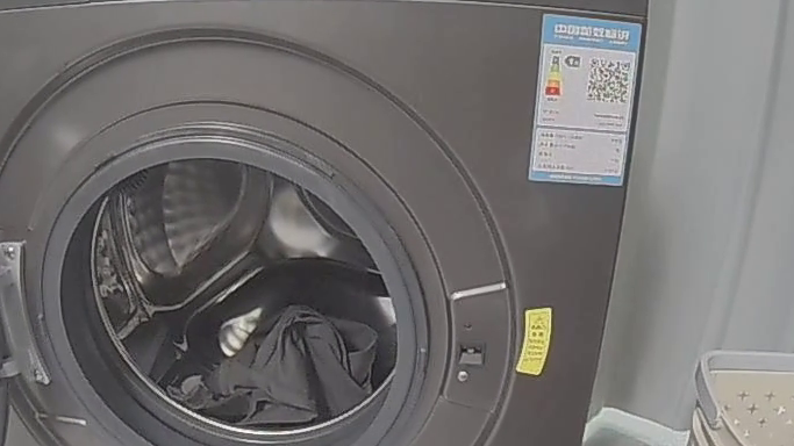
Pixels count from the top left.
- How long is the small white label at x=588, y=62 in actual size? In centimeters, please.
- ~11.1 cm
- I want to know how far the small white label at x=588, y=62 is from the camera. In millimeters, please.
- ~381 mm
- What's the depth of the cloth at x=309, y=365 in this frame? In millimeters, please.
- ~668 mm
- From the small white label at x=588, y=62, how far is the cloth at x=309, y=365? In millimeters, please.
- ~448 mm
